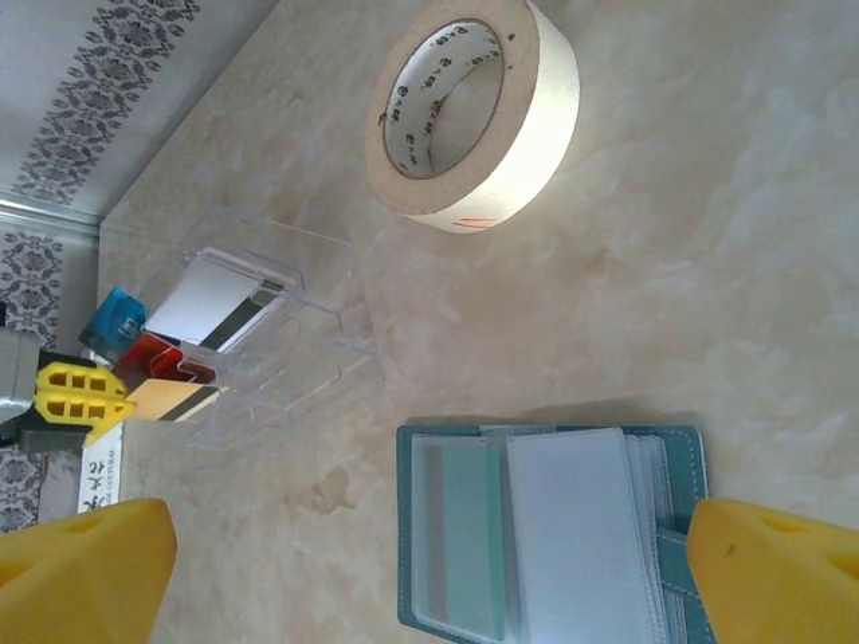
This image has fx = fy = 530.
If someone said the teal card at pixel (x=462, y=537) is to the right of the gold card at pixel (x=161, y=399) in this photo, would they be wrong? no
An arrow drawn on the photo from the gold card at pixel (x=161, y=399) to the teal card at pixel (x=462, y=537) points which way horizontally, left or right? right
